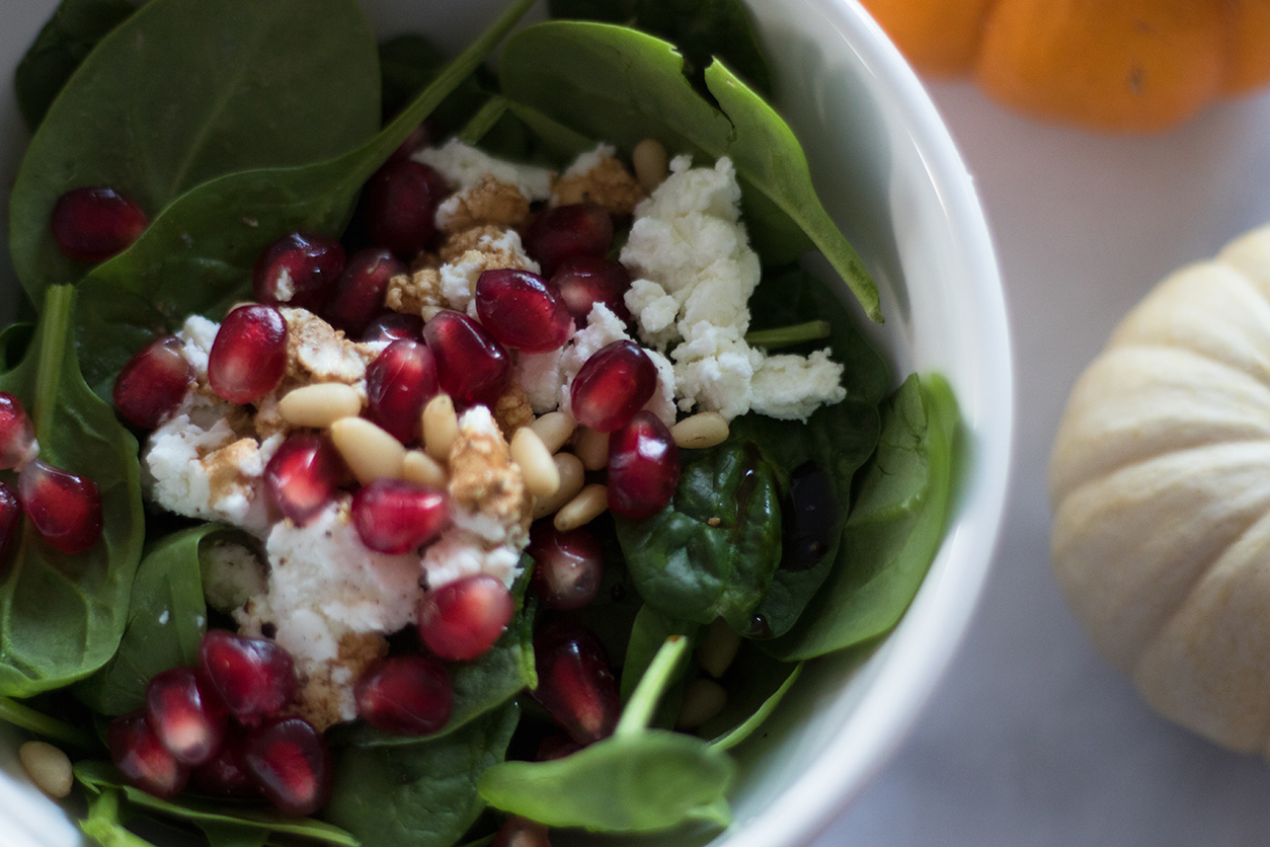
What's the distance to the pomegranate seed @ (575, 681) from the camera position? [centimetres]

14.9 cm

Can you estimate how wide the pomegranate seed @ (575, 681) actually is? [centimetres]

0.8 cm

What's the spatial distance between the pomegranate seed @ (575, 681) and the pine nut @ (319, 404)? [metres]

0.039 m

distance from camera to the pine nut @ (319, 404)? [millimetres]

149 mm

